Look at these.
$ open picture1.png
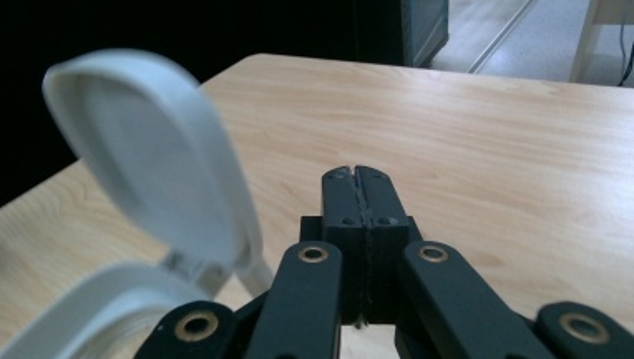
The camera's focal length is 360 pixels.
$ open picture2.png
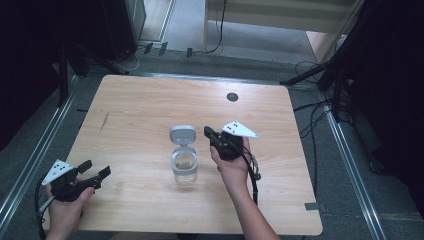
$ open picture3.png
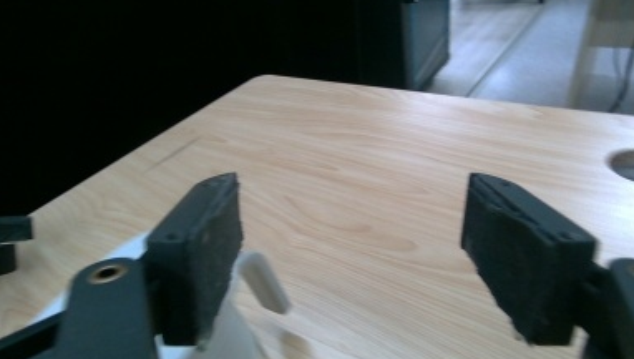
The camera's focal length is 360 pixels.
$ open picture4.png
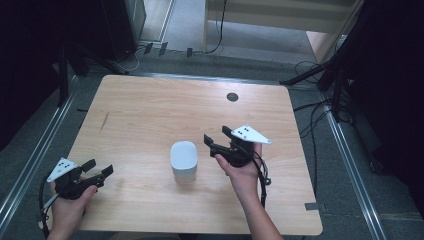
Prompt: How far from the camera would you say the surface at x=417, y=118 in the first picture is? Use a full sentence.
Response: The surface at x=417, y=118 in the first picture appears at a camera distance of 14.6 inches.

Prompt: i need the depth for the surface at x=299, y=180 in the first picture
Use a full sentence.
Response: The depth of the surface at x=299, y=180 in the first picture is 13.1 inches.

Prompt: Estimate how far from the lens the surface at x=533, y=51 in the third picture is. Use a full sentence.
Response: Looking through the camera, the surface at x=533, y=51 in the third picture is about 82.8 inches away.

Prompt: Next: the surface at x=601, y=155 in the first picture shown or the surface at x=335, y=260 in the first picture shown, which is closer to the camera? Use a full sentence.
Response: Of the surface at x=335, y=260 in the first picture shown and the surface at x=601, y=155 in the first picture shown, the one nearer the lens is the surface at x=335, y=260 in the first picture shown.

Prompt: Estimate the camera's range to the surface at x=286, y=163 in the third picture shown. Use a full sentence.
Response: Relative to the camera, the surface at x=286, y=163 in the third picture shown sits at a depth of 16.3 inches.

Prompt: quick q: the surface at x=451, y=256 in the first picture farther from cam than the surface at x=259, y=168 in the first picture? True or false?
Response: False

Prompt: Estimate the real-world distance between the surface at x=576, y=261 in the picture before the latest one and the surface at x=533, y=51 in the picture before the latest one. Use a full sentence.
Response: The distance separating the surface at x=576, y=261 in the picture before the latest one and the surface at x=533, y=51 in the picture before the latest one is roughly 98.8 inches.

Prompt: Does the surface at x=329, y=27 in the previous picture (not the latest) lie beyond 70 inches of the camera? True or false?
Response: False

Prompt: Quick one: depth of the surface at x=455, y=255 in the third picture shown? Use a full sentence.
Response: The z-distance from the camera to the surface at x=455, y=255 in the third picture shown is 10.6 inches.

